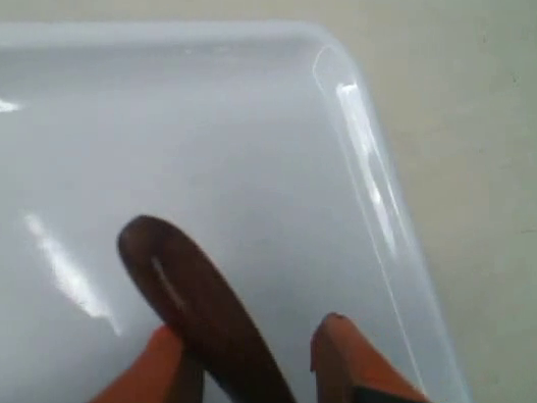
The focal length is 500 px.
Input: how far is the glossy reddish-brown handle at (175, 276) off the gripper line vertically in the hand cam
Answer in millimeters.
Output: up by 29
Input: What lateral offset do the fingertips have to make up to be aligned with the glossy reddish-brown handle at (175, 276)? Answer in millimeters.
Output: left by 17
